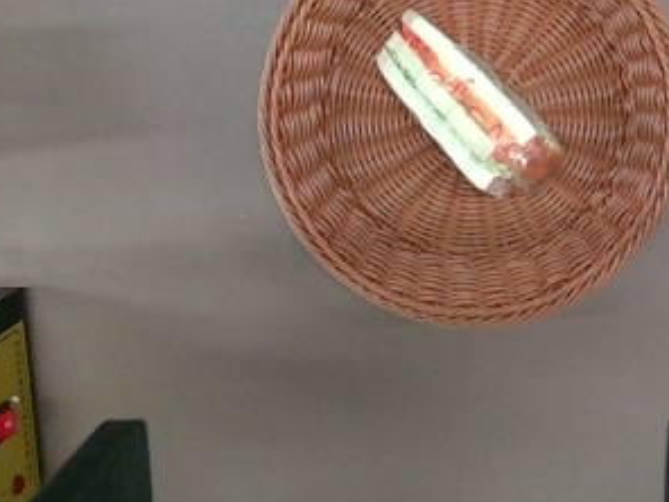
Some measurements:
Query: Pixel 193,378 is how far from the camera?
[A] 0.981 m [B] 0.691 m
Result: B
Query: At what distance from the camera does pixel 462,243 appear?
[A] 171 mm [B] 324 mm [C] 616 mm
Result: C
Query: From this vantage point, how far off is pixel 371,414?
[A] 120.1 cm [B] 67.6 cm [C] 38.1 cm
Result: B
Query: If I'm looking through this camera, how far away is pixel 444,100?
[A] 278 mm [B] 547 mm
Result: B
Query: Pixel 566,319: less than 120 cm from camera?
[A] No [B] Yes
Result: B
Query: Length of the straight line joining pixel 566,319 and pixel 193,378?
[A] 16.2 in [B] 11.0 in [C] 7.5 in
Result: B
